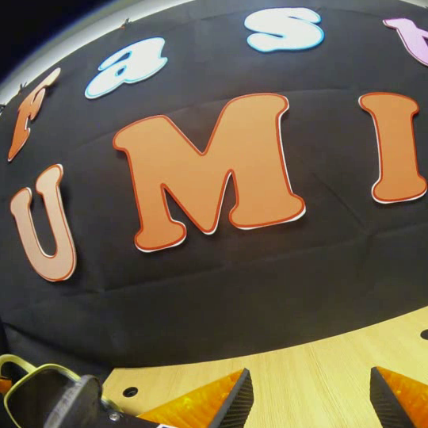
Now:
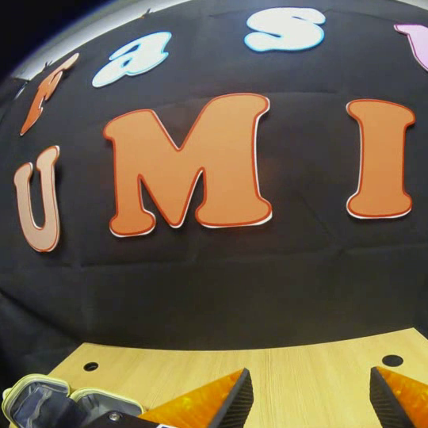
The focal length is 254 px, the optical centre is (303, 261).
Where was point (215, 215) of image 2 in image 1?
[250, 216]
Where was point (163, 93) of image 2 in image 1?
[172, 98]
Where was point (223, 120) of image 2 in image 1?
[245, 121]
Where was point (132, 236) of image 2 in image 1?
[162, 249]
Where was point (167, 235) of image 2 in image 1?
[200, 242]
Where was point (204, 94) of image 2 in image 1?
[218, 97]
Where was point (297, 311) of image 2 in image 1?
[336, 300]
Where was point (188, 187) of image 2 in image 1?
[218, 191]
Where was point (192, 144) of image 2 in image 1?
[216, 147]
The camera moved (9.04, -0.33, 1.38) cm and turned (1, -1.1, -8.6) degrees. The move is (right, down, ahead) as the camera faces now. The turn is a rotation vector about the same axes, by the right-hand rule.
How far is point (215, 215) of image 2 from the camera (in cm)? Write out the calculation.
Match in image 1: (250, 216)
Lens distortion: too large to triangulate
Depth ≈ 46.2 cm
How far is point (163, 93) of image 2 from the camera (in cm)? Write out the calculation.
Match in image 1: (172, 98)
Lens distortion: too large to triangulate
Depth ≈ 33.6 cm
